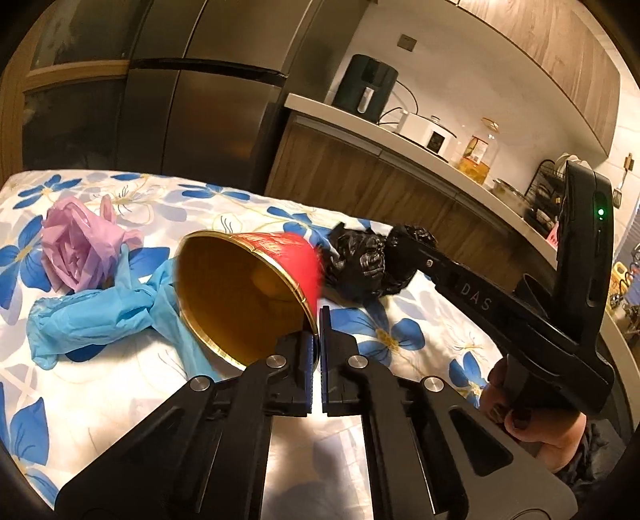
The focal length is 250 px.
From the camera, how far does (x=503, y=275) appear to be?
2.468 feet

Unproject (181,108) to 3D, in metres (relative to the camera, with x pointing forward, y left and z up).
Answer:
(0.590, 0.437, 0.470)

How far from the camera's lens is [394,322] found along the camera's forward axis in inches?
8.19

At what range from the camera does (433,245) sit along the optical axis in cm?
20.0

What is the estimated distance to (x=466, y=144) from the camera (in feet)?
3.42

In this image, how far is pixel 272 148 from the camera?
74.4cm

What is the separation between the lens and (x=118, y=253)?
0.11 meters

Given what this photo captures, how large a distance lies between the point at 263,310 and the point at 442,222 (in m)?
0.78

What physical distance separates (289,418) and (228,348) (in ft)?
0.17

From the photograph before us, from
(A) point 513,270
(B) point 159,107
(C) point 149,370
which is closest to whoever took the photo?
(C) point 149,370

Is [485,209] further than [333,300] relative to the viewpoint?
Yes

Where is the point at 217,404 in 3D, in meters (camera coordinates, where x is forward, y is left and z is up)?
(0.063, 0.032, -0.048)

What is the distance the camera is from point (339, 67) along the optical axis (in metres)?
0.98

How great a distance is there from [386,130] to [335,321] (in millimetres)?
644

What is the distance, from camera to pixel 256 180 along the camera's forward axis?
2.552 feet

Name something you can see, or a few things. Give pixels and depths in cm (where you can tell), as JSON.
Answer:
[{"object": "pink plastic bag", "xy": [75, 248]}, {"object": "red paper cup", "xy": [247, 292], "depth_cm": 15.2}, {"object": "crumpled black plastic bag", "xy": [359, 268], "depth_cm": 18.0}, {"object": "blue glove", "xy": [100, 316]}]

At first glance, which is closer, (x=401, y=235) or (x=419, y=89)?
(x=401, y=235)

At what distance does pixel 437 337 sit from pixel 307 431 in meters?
0.17
